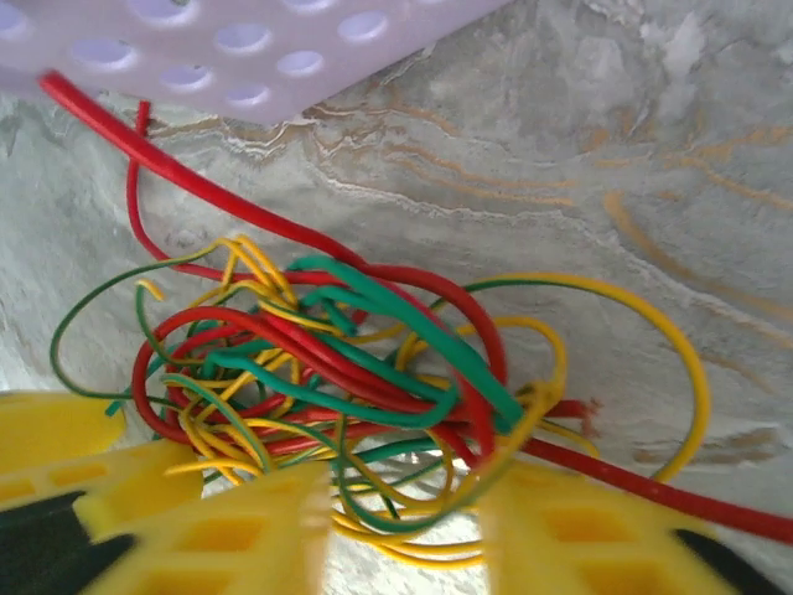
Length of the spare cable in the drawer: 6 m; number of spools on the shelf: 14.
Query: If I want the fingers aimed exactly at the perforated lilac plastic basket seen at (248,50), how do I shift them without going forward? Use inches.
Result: left 1.0 and up 3.0
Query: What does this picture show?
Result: It shows a tangle of red, green and yellow wires on a grey marbled surface, with yellow gripper fingers reaching in from the bottom and part of a lilac plastic item with holes at the top.
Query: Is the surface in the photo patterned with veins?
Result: Yes, it has tan and whitish veins running across the grey.
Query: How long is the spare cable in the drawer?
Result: The spare cable in the drawer is 6 m long.
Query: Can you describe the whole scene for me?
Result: A messy bundle of red, green, yellow and green-and-yellow wires lies on a grey stone-patterned surface with tan and white veins. Yellow gripper fingers with openings in them come in from the bottom edge, close to the wires. A pale purple plastic object with rows of holes fills the upper left.
